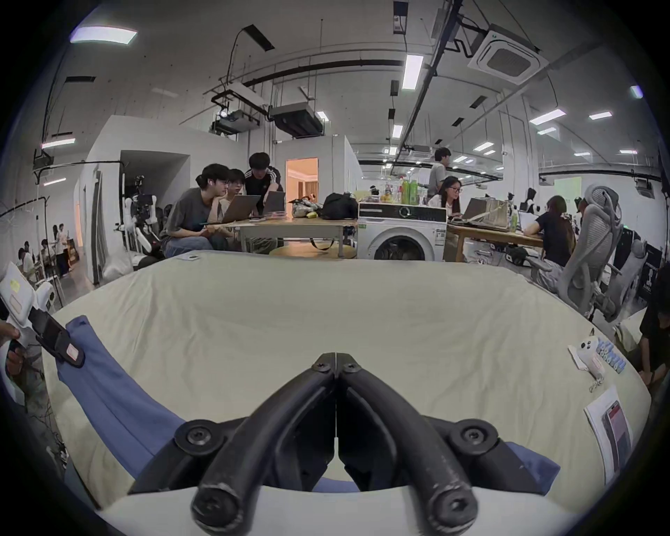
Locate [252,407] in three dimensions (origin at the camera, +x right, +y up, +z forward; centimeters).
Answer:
(-11.3, -19.1, 21.3)

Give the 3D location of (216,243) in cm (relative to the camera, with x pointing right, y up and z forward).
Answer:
(-89.4, 18.5, 131.8)

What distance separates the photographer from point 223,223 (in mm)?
1144

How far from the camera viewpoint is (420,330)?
0.386 metres

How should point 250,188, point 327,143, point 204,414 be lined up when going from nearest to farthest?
point 204,414
point 250,188
point 327,143

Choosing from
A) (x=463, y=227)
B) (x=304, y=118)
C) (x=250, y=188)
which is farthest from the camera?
(x=304, y=118)

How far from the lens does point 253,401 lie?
22.4 cm

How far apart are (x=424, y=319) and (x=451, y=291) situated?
0.219 meters

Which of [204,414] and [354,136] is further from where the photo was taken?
[354,136]

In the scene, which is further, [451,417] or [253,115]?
[253,115]

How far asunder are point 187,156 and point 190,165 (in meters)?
0.262

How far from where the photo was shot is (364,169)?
7.086 m

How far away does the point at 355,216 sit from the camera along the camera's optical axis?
1238 mm

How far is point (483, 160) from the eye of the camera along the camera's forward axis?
5.473 meters

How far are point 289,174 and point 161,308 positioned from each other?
21.365 feet

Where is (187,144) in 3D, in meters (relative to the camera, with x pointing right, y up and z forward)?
(-3.548, 2.993, 3.289)

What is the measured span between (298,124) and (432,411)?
5.989 meters

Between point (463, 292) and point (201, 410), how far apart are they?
71.9 centimetres

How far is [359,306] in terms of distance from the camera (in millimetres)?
497

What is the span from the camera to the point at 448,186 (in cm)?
164.4

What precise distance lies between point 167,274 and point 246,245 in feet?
2.649

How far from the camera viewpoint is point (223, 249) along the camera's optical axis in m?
1.390

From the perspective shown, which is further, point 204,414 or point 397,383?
point 397,383
